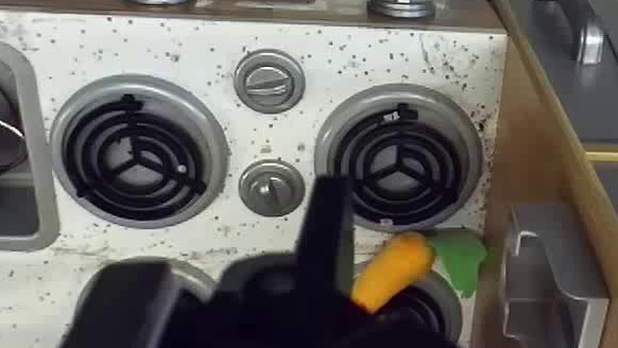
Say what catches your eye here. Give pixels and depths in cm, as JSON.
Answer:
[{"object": "carrot", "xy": [393, 270], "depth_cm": 64.2}]

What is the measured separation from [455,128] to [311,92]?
0.115 meters

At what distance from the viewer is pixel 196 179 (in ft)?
2.126

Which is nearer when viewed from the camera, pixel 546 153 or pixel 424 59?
pixel 546 153

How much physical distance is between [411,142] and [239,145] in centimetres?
13.8

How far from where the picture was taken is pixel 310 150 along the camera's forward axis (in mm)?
637

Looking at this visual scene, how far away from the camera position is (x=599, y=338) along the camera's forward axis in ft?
1.144

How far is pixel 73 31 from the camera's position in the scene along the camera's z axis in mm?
599

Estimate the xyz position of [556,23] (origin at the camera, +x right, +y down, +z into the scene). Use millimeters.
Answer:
(190, -116, 574)

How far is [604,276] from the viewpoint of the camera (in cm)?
35.0

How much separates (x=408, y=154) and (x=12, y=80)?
30.7 cm

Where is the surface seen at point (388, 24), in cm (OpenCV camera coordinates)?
(5.9, -11.2, 57.7)

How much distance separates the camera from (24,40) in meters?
0.603

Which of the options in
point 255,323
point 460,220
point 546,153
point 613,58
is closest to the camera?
point 255,323

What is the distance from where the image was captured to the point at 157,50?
1.985ft

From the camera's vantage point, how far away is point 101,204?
0.664m

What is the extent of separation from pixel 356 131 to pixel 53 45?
0.754 feet

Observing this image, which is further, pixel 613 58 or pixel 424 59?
pixel 424 59
